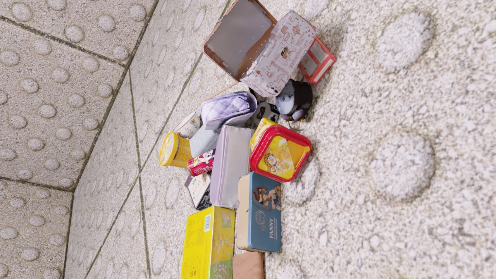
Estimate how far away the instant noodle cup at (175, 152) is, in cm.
122.4
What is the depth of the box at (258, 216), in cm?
78.3
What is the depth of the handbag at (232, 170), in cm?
91.3
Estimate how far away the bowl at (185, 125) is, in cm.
127.7
